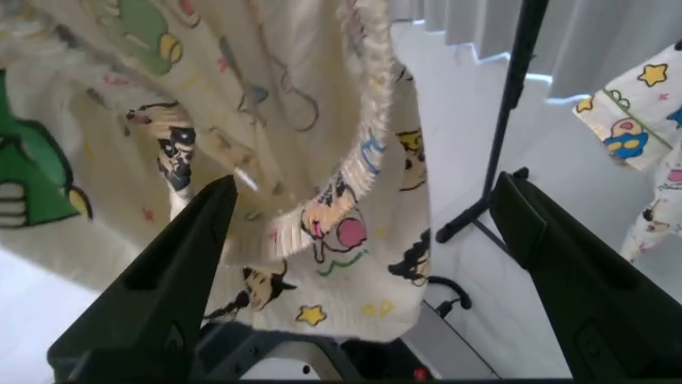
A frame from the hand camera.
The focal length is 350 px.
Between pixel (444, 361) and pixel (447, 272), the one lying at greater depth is pixel (447, 272).
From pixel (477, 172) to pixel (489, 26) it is 0.6 m.
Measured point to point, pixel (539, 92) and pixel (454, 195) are 0.6 m apart.
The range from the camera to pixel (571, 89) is 1.3 m.
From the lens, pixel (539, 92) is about 1.3 m away.
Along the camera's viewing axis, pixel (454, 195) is 1.2 m out.
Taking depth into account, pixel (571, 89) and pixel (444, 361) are 1.1 m apart.
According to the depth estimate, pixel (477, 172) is 1.2 m from the camera.
